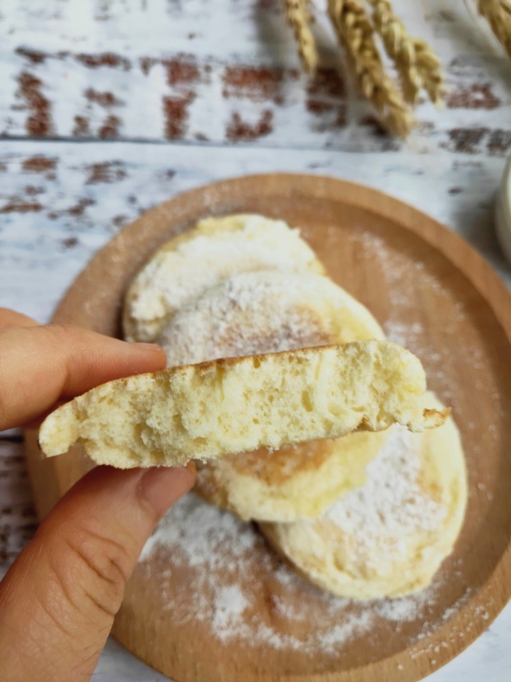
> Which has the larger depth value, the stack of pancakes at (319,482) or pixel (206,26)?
pixel (206,26)
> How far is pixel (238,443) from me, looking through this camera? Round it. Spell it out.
eight inches
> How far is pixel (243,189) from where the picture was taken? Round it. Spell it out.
twelve inches
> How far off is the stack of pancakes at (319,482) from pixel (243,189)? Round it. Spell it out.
five inches
